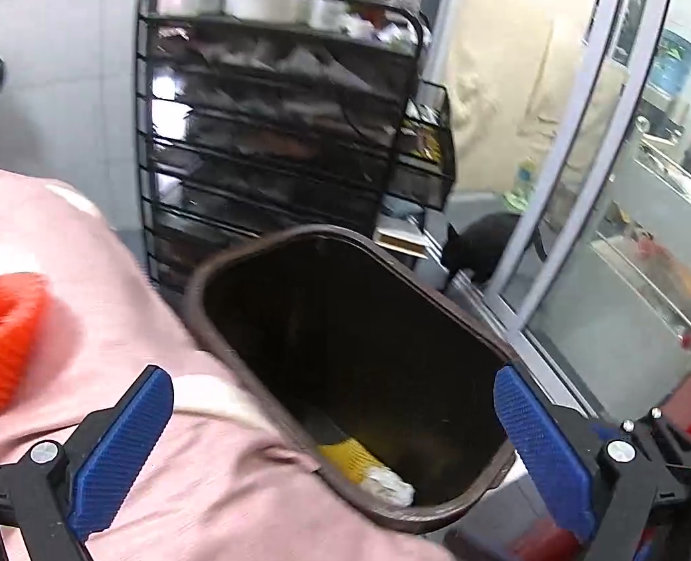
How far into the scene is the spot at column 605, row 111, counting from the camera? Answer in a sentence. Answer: Measured from the camera, the spot at column 605, row 111 is 33.7 in away.
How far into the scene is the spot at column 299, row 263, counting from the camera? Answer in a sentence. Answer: Measured from the camera, the spot at column 299, row 263 is 18.1 in away.
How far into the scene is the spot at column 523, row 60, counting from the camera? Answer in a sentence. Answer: Measured from the camera, the spot at column 523, row 60 is 59.4 in away.
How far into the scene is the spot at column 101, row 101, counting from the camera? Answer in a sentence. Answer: Measured from the camera, the spot at column 101, row 101 is 39.8 in away.
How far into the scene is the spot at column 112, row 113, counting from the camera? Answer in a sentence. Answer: Measured from the camera, the spot at column 112, row 113 is 41.4 in away.
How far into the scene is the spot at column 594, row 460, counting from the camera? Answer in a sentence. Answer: Measured from the camera, the spot at column 594, row 460 is 2.6 in away.
